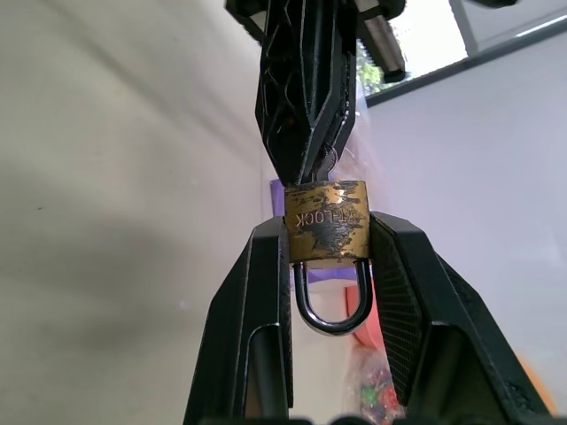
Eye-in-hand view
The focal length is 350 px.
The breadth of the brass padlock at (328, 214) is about 2cm.
